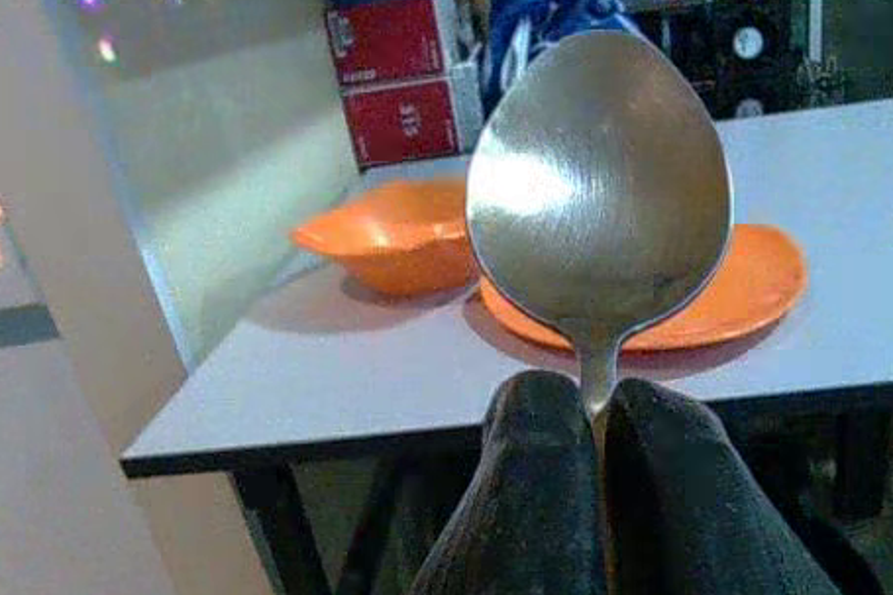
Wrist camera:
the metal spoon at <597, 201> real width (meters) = 0.04
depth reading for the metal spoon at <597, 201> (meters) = 0.13
